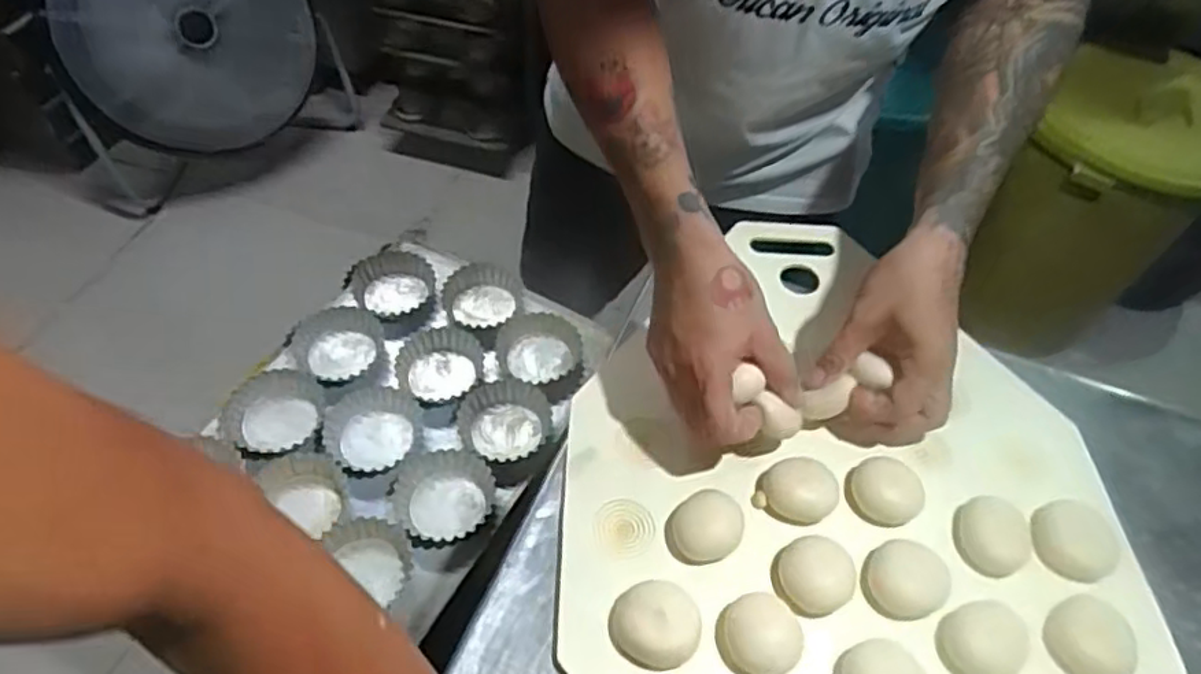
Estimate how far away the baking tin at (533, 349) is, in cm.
90.2
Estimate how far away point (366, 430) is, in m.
0.811
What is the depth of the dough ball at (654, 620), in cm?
47.9
